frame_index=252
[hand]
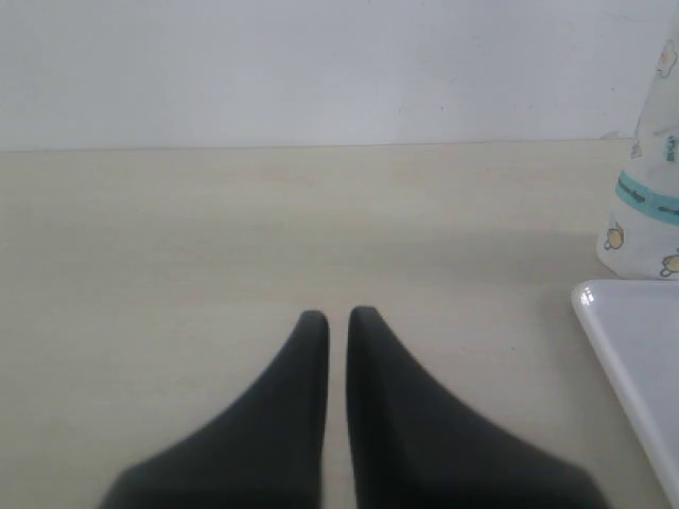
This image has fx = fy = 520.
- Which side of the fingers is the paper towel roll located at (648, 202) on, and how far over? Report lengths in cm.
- right 23.3 cm
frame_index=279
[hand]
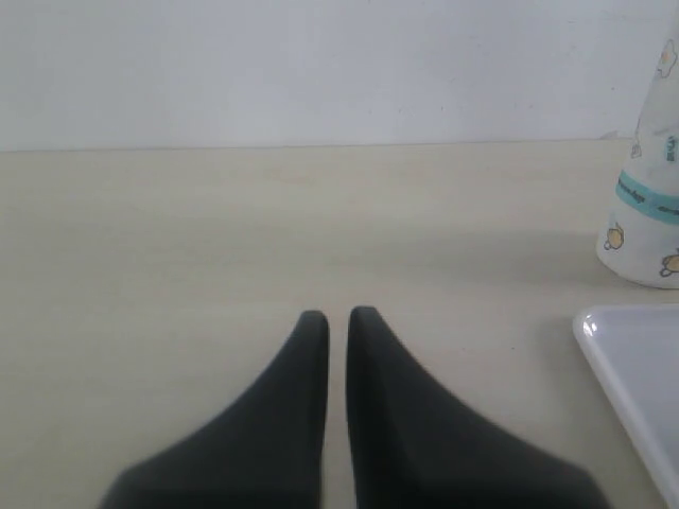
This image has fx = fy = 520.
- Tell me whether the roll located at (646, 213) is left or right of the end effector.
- right
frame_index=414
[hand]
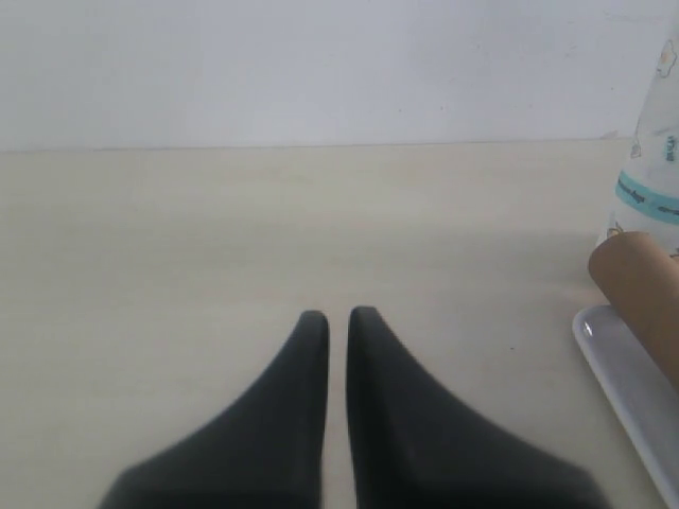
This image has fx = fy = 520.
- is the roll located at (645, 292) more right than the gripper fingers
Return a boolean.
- true
